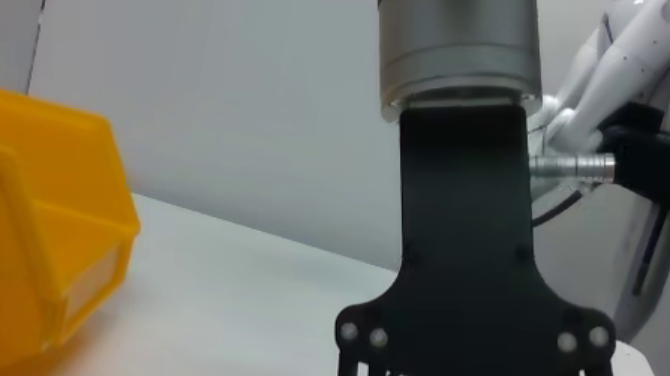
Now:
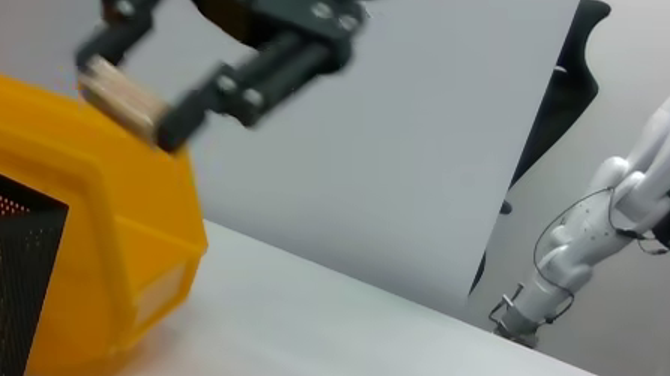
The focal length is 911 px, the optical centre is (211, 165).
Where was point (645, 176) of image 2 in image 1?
[575, 111]
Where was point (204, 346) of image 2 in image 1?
[145, 328]
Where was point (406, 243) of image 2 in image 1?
[345, 202]
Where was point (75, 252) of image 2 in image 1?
out of view
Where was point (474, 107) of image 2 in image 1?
hidden
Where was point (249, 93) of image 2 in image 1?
moved
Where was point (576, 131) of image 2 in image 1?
hidden
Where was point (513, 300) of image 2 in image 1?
hidden
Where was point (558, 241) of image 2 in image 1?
hidden
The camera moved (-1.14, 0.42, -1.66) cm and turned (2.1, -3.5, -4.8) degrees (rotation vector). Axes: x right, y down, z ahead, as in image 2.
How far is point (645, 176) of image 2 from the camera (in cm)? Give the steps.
Same point in image 1: (575, 111)
Lens distortion: small
Without the rotation = (575, 111) rotated by (-2.1, 3.5, 4.8) degrees = (643, 177)
Shift in x = 643 - 645 = -2 px, too small to triangulate
Depth ≈ 189.1 cm
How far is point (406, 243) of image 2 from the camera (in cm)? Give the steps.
Same point in image 1: (345, 202)
Lens distortion: small
Without the rotation = (345, 202) rotated by (-2.1, 3.5, 4.8) degrees = (398, 250)
Shift in x = 398 - 406 = -8 px, too small to triangulate
Depth ≈ 88.1 cm
